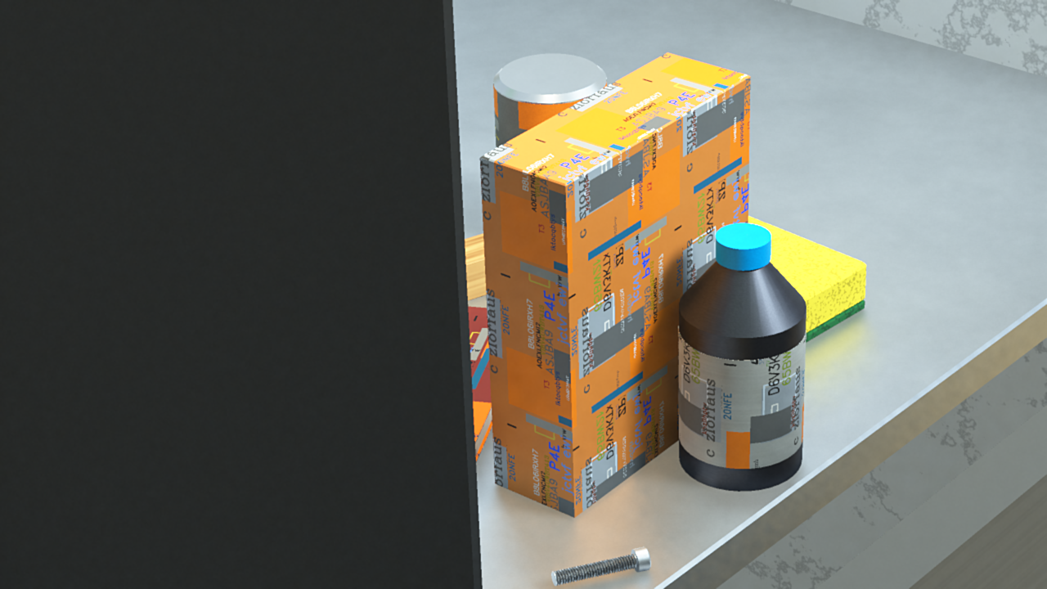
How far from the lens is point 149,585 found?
1.015 meters

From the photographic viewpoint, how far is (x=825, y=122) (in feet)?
5.683

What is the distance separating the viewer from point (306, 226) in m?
0.893

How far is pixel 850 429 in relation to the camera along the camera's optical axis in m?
1.372

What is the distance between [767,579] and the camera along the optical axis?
2213 mm

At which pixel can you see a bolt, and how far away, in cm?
(604, 567), 124.9 cm

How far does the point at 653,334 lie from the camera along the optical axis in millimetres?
1311

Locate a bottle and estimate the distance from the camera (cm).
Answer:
(742, 367), 128.2 cm

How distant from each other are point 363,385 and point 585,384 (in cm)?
36.6

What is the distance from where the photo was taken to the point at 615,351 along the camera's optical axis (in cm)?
128.6

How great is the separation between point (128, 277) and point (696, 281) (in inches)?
17.56

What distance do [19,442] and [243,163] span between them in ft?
0.632

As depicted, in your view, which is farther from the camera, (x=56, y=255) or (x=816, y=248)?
(x=816, y=248)

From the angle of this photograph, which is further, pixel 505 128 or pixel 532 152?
pixel 505 128

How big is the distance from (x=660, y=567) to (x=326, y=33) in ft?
1.628

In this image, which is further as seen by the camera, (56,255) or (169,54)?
(56,255)

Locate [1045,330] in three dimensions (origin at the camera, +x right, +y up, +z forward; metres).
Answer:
(0.329, -0.023, 1.506)

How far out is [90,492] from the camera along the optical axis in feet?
3.289

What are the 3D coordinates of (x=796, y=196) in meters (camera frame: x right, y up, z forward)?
(0.186, 0.067, 1.630)
